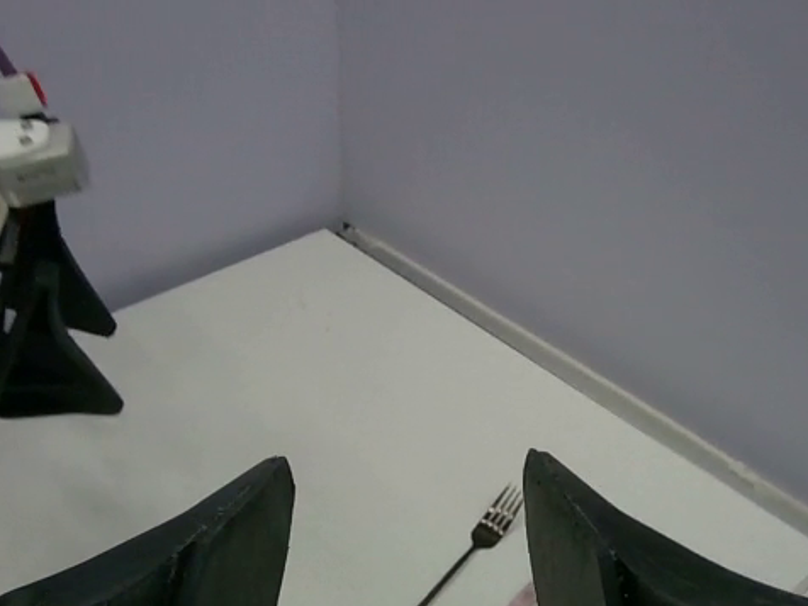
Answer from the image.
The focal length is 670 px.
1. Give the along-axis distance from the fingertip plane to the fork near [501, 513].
It's 20.1 cm.
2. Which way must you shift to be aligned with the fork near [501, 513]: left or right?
Confirmed: right.
